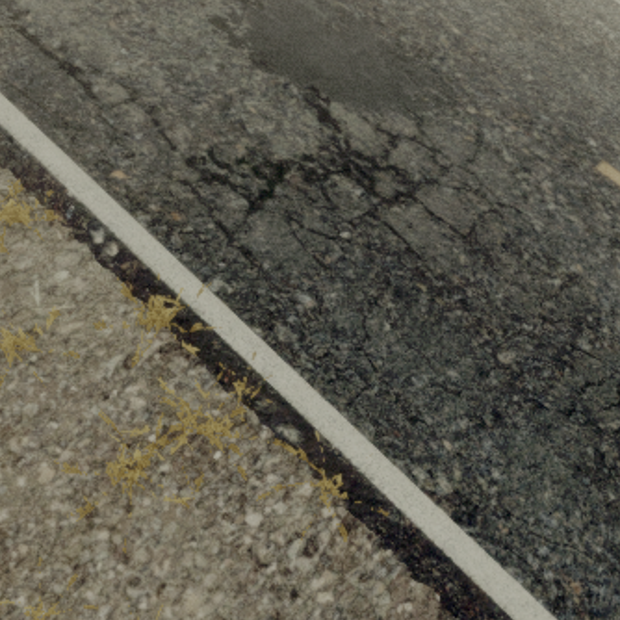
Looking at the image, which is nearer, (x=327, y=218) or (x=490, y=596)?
(x=490, y=596)

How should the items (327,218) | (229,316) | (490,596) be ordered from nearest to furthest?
(490,596) < (229,316) < (327,218)

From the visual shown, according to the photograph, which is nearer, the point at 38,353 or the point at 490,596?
the point at 490,596

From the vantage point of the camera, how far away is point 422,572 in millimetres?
3115

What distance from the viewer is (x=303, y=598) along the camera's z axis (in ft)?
9.85

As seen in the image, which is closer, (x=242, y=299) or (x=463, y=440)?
(x=463, y=440)

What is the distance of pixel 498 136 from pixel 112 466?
4095mm

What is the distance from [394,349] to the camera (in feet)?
12.3

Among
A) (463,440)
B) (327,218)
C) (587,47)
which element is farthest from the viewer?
(587,47)

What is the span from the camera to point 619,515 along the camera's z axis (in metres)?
3.36

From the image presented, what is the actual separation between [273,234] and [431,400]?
1538 millimetres

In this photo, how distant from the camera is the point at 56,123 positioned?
171 inches

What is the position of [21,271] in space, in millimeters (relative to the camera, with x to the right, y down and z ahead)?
(-1747, -221, 3773)

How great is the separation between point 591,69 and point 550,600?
5450 mm

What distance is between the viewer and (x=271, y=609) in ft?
9.68

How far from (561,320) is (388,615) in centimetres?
233

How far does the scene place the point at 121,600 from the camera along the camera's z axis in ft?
9.40

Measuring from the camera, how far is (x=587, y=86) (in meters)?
5.98

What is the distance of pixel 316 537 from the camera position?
317 centimetres

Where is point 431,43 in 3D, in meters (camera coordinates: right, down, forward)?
(1.19, -2.56, 5.77)

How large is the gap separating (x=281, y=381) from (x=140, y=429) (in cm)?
83

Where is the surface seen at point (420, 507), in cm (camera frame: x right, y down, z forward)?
(62, 111, 323)

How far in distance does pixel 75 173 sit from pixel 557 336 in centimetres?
346
